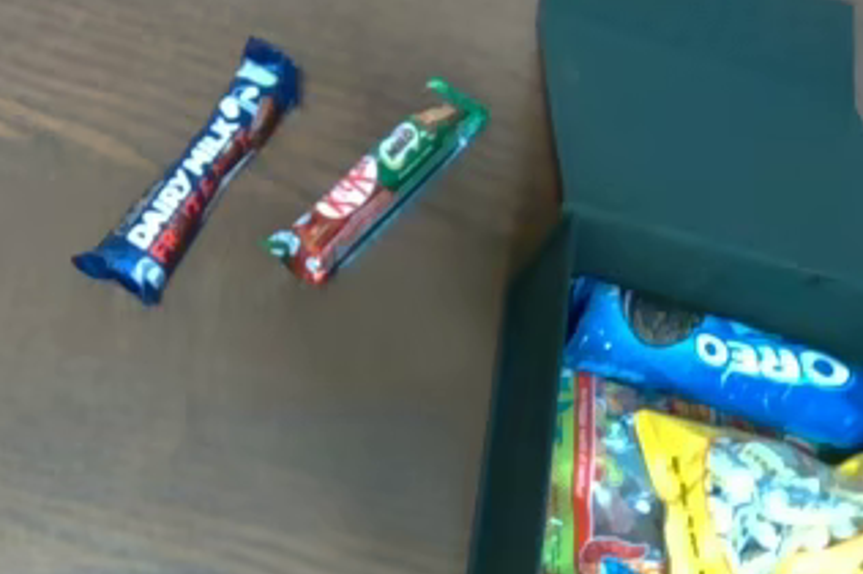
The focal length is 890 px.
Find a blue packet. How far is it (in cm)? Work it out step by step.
Location: (667, 351)
Edges: (725, 410), (750, 329)
Size in the image = √((750 - 725)² + (410 - 329)²) = 85 px
True size ≈ 4.0 cm
Depth = focal length · true size / size in the image = 890 · 4.0 / 85 = 41.9 cm
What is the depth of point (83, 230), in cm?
40.6
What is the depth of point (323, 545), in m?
0.39
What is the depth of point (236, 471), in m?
0.39
